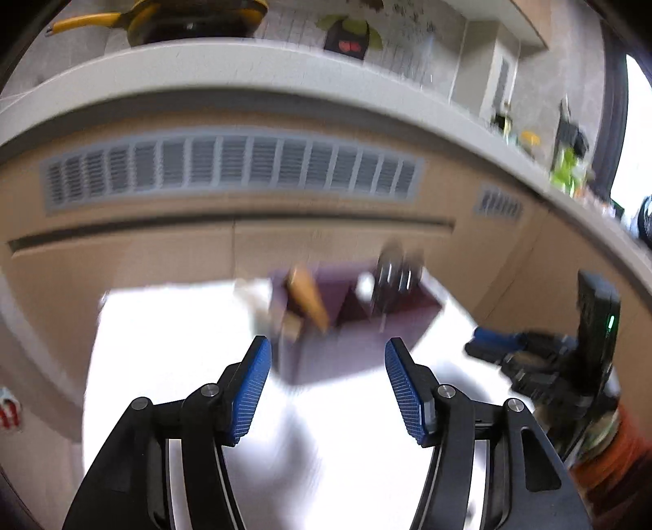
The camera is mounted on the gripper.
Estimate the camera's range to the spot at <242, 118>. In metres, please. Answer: 0.235
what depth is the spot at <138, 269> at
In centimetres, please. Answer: 29.4
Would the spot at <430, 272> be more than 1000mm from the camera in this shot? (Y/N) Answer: N
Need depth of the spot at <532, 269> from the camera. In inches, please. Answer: 24.8
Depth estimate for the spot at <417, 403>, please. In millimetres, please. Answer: 72
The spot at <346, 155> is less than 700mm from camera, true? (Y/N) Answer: Y
